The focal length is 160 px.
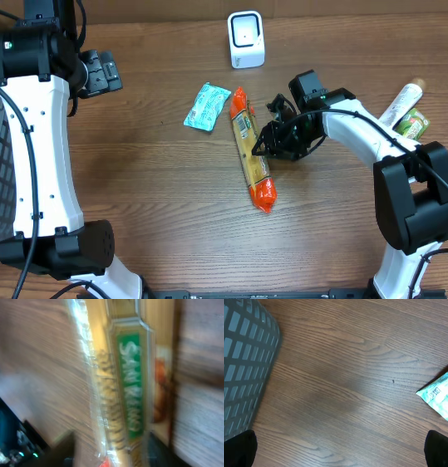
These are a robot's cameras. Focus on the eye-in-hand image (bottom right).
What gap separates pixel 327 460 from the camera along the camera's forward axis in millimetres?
396

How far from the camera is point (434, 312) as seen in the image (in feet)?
1.172

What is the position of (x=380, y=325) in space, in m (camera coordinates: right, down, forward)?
(0.105, -0.134, 0.373)

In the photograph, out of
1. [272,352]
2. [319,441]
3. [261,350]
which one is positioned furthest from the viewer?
[319,441]

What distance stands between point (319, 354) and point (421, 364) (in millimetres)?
241

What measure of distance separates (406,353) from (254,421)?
416 mm

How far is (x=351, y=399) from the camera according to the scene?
1.261ft

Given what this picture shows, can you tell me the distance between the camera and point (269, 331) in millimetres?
319

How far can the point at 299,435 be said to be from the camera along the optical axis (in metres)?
0.403

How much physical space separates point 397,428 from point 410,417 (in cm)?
3.9

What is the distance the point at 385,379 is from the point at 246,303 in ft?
0.997

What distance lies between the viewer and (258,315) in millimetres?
267

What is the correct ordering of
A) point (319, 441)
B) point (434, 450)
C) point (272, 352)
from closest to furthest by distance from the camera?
point (434, 450)
point (272, 352)
point (319, 441)

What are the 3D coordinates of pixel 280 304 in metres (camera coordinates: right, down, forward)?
(-0.140, -0.196, 0.402)

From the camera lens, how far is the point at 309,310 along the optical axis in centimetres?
39.3

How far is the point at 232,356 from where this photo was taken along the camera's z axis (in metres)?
0.240

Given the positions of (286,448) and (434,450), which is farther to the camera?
(286,448)

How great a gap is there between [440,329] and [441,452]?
0.372 m

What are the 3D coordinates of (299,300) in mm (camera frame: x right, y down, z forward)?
(-92, -204, 396)

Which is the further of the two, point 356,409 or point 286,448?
point 286,448

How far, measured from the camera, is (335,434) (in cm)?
39.1

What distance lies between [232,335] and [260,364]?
11.6 centimetres
